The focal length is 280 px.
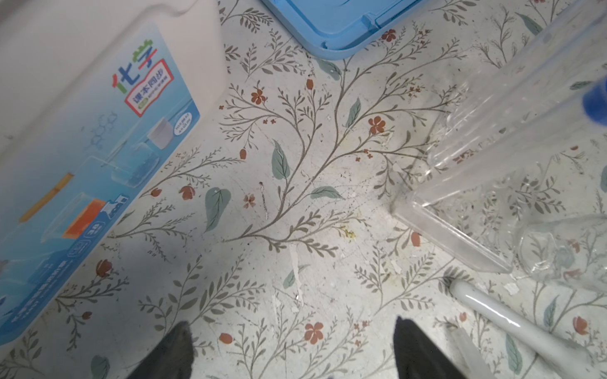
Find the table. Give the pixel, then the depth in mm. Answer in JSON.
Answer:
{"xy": [325, 250], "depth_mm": 219}

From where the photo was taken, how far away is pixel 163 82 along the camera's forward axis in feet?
0.50

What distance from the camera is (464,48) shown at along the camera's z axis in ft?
0.88

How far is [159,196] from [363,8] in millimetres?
243

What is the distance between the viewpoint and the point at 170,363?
78mm

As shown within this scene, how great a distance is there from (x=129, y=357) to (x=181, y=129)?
152 mm

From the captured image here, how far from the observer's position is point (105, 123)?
133 millimetres

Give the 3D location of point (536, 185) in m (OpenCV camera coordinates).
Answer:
(0.196, -0.003, 0.244)

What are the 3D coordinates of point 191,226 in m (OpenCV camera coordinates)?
(-0.087, 0.026, 0.215)

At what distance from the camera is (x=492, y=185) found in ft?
0.79

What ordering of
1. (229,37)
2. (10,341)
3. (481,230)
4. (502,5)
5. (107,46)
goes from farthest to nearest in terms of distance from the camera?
(502,5), (229,37), (481,230), (10,341), (107,46)

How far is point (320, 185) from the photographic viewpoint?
0.23 metres

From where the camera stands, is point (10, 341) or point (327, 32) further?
point (327, 32)

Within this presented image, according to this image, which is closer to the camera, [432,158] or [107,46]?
[107,46]

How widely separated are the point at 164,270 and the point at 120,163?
3.29 inches

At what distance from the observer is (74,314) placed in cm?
19.7

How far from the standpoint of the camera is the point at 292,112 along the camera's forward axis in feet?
0.79

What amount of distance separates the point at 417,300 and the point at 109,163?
22.4 centimetres
